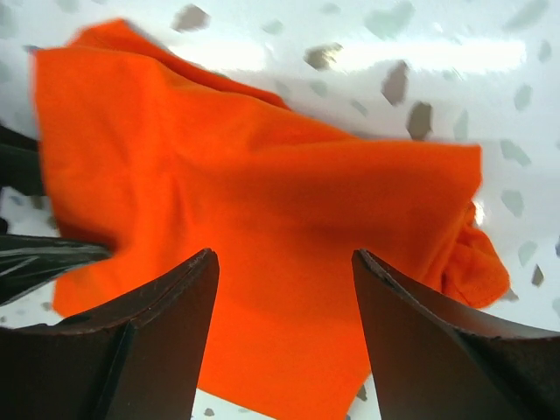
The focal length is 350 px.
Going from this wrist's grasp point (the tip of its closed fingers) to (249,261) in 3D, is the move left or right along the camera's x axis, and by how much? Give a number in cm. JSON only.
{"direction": "left", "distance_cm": 2.0}

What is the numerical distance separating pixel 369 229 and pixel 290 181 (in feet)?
0.143

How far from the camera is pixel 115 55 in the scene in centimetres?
17.6

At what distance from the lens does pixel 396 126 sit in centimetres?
18.2

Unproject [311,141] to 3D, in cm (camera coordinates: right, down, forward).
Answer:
(1.2, -3.6, 16.8)

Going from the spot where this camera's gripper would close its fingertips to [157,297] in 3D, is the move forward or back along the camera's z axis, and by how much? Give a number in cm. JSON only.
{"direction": "back", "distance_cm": 5.9}

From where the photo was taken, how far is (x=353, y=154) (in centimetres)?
15.0

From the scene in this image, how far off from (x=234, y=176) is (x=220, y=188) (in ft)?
0.038

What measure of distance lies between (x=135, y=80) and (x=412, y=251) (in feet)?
0.535

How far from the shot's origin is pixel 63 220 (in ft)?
0.709

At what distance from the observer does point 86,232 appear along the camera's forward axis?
216 mm

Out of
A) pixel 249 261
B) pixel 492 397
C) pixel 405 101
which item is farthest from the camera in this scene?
pixel 249 261

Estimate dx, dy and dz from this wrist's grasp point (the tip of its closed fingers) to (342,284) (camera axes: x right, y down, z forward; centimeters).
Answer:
(3.2, 2.0, 3.9)

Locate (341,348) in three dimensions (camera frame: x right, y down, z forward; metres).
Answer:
(0.034, 0.082, 0.211)

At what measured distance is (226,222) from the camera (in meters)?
0.189

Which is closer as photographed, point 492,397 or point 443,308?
point 492,397

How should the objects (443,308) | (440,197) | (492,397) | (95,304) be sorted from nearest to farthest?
(492,397) < (443,308) < (440,197) < (95,304)

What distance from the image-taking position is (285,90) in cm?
18.9

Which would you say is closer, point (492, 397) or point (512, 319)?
point (492, 397)

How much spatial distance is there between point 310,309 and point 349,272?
36 mm

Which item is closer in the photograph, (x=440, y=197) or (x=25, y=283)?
(x=440, y=197)

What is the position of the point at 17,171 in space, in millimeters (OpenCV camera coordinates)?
(-169, -28, 212)

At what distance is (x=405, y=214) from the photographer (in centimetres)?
15.4

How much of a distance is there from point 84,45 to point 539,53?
241 millimetres

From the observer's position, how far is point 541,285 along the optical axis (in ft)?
0.629

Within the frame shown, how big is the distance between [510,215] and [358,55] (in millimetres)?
117

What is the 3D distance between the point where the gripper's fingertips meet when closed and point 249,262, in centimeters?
5.2
